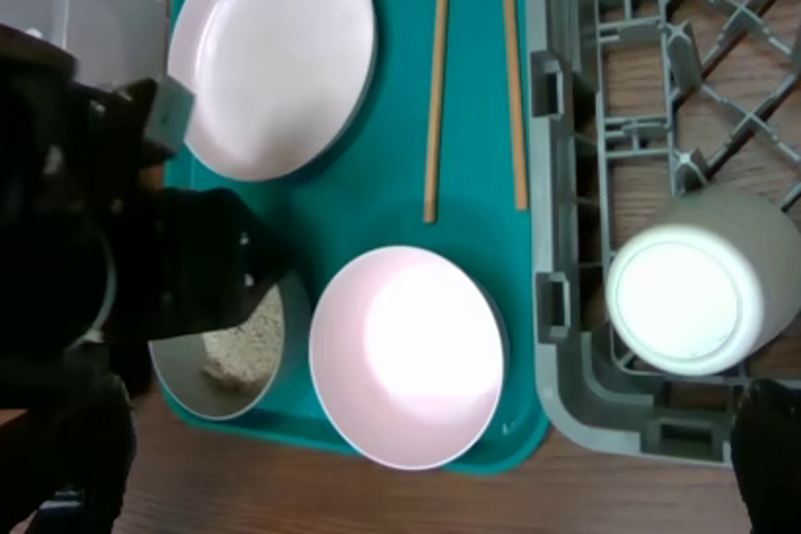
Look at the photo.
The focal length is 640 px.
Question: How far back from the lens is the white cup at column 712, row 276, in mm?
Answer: about 223 millimetres

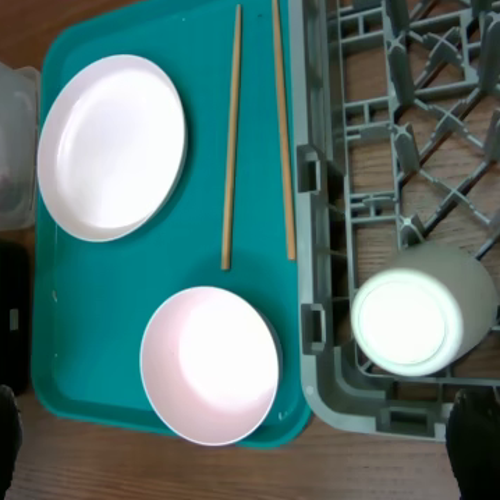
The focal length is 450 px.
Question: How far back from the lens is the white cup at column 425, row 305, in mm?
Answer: about 222 millimetres

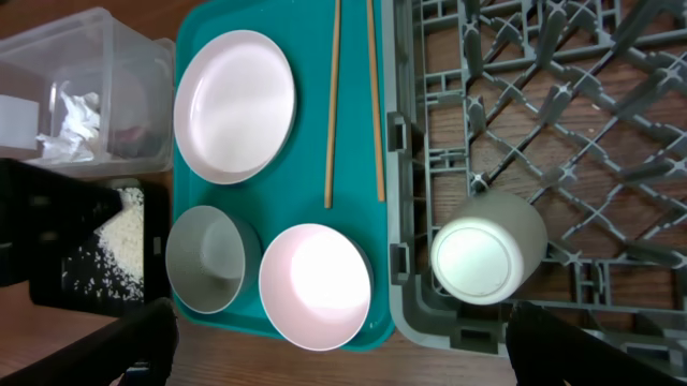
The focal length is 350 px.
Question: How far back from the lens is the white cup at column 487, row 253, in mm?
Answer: about 209 millimetres

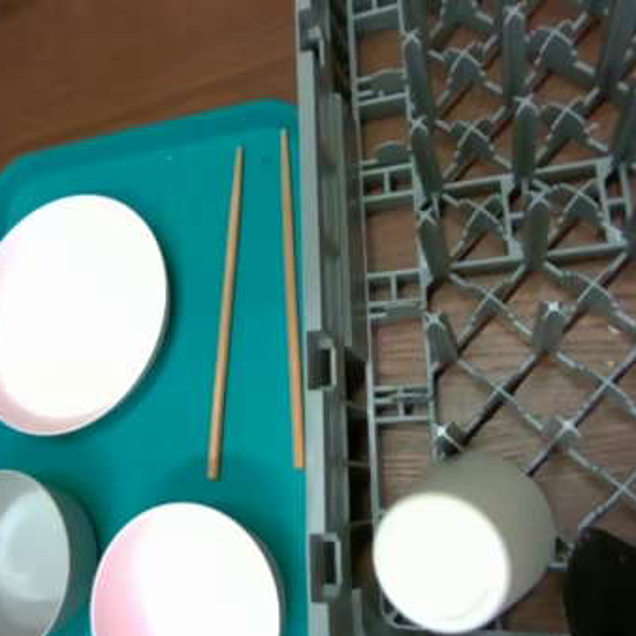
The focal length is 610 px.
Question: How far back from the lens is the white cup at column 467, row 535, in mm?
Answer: about 239 millimetres

